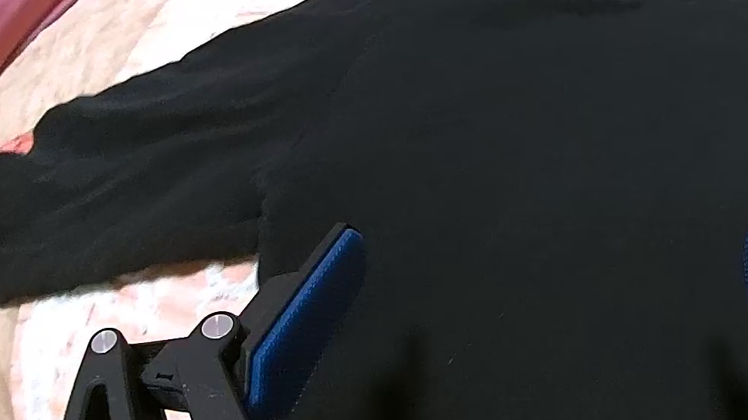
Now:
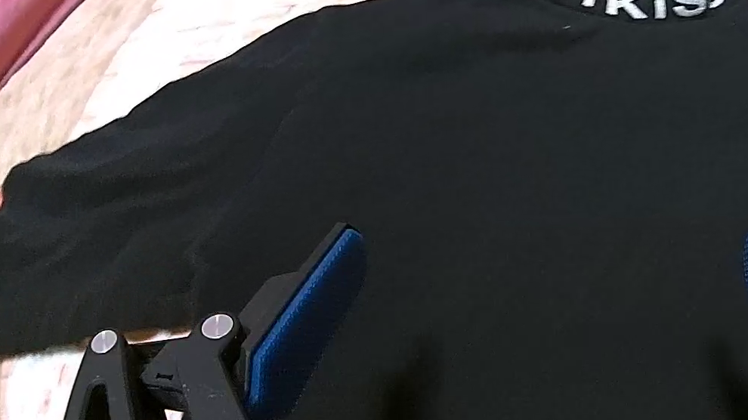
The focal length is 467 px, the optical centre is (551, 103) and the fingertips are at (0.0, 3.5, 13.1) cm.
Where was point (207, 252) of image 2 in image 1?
[277, 181]
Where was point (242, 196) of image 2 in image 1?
[313, 130]
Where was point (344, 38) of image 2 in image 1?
out of view
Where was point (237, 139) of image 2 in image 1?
[306, 79]
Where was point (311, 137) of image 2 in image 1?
[385, 77]
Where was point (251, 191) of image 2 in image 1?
[322, 125]
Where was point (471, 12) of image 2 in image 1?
out of view
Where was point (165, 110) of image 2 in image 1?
[223, 54]
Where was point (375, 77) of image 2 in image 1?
[445, 27]
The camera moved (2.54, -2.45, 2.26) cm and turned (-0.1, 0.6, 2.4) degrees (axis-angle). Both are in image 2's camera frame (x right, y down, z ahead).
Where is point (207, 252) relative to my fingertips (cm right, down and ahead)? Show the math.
Same point in image 1: (277, 181)
Lens distortion: too large to triangulate
Depth by eye ≈ 14.5 cm
Right of the camera ≈ -14.1 cm
Down from the camera ≈ 6.1 cm
Offset = (right, down, depth) - fingertips = (-14.1, 6.1, 14.5) - (0.0, 3.5, 13.1) = (-14.1, 2.6, 1.4) cm
Between the fingers? no
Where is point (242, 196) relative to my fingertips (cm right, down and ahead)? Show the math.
Same point in image 1: (313, 130)
Lens distortion: too large to triangulate
Depth by eye ≈ 16.9 cm
Right of the camera ≈ -13.6 cm
Down from the camera ≈ 4.1 cm
Offset = (right, down, depth) - fingertips = (-13.6, 4.1, 16.9) - (0.0, 3.5, 13.1) = (-13.6, 0.6, 3.8) cm
Between the fingers? no
